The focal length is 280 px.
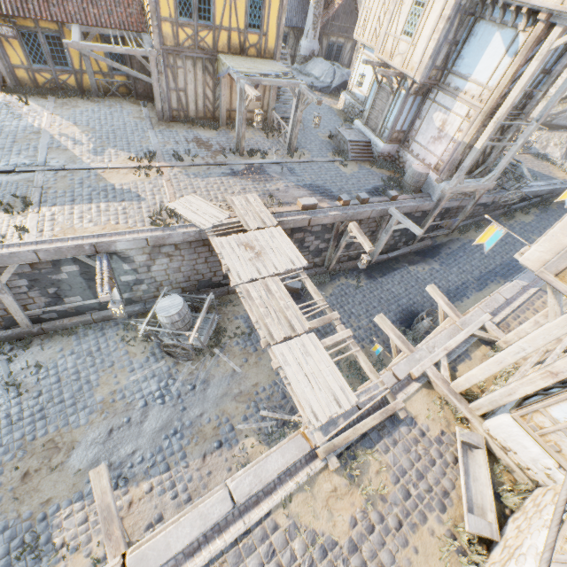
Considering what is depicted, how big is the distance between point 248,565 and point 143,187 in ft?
36.8

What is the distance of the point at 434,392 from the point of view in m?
7.30

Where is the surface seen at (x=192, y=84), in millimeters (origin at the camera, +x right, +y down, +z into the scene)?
(-4409, -9657, 13766)

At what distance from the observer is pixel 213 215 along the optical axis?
32.6 ft

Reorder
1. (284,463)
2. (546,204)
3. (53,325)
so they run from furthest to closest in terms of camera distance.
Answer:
1. (546,204)
2. (53,325)
3. (284,463)

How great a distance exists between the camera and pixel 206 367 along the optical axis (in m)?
10.0

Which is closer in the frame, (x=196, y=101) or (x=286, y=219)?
(x=286, y=219)

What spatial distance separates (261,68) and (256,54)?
202cm

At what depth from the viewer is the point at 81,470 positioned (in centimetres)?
759

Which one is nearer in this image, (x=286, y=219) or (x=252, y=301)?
(x=252, y=301)

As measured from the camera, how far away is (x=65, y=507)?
7.08 meters

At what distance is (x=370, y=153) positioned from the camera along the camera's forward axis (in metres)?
15.9

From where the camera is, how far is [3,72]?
42.7ft

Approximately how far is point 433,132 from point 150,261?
14080 millimetres

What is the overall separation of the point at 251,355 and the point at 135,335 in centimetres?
424

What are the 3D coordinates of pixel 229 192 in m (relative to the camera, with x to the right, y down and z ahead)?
(-2.16, -3.67, 11.45)

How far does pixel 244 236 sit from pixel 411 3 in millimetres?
13103

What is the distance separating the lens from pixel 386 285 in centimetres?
1436

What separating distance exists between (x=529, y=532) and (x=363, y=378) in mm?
5768

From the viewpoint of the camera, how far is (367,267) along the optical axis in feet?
49.2

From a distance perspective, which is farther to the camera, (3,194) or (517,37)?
(517,37)

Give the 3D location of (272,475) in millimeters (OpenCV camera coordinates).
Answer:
(-211, 3658, 5406)

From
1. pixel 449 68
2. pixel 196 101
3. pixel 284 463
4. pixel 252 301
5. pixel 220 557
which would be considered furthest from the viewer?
pixel 196 101
